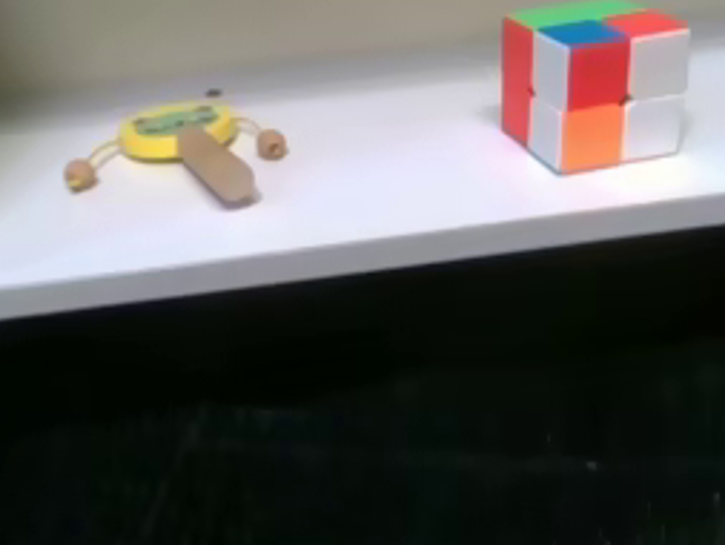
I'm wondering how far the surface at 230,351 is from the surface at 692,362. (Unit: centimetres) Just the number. 19.7
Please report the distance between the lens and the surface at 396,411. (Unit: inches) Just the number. 15.4
